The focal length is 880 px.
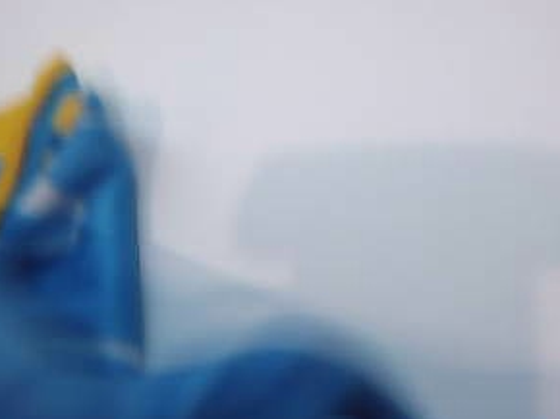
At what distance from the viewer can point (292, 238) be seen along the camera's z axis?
225mm

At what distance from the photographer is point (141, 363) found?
230 millimetres

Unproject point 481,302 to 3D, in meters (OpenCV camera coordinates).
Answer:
(0.044, 0.020, 0.196)

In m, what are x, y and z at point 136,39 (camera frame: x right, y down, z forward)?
(-0.045, -0.054, 0.273)

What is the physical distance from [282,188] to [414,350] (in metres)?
0.06

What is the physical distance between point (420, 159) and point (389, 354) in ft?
0.15

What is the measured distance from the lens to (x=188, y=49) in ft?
0.86

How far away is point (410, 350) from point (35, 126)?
135 mm

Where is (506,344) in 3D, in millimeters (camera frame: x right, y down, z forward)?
(48, 29, 191)

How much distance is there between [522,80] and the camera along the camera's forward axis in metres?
0.21

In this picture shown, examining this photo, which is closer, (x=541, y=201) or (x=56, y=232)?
(x=541, y=201)

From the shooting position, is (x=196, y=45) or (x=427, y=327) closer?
(x=427, y=327)

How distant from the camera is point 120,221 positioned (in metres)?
0.25

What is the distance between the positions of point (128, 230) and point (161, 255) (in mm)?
13

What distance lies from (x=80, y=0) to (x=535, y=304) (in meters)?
0.18

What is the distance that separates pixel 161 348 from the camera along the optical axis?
0.761 feet

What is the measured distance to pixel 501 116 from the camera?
20.7 centimetres

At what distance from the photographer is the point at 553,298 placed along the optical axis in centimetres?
18.9

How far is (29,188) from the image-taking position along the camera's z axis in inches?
10.07

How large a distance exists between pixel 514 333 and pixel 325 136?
0.07 meters

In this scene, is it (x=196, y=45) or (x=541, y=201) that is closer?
(x=541, y=201)
